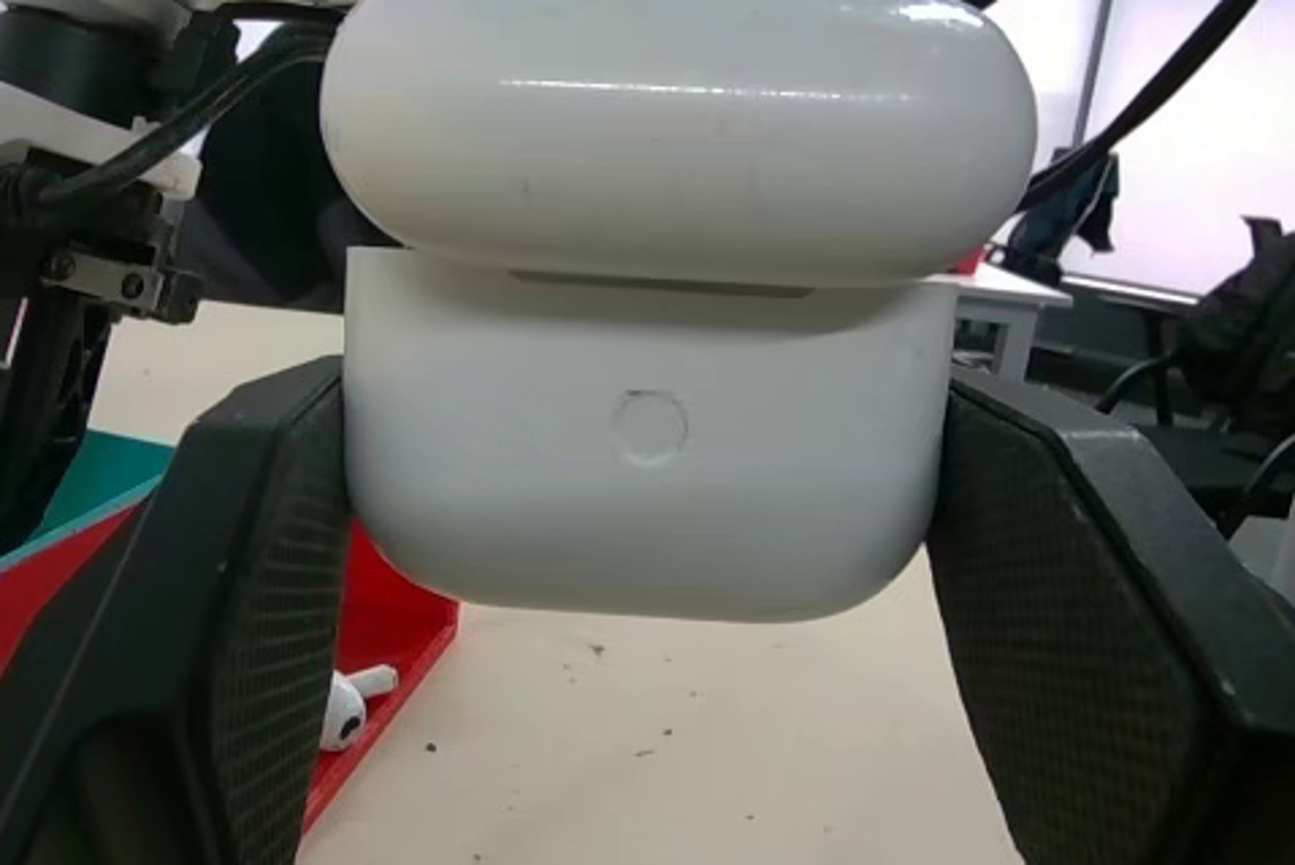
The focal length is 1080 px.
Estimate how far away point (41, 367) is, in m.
0.276
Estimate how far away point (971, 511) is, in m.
0.086
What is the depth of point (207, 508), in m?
0.070
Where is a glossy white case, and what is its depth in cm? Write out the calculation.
Position in the image: (651, 310)
Edge pixels: (346, 423), (939, 458)
Size in the image = sqrt((939 - 346)^2 + (458 - 423)^2) = 594 px
Actual size: about 4.9 cm
Depth = focal length * actual size / size in the image = 1080 * 4.9 / 594 = 8.9 cm
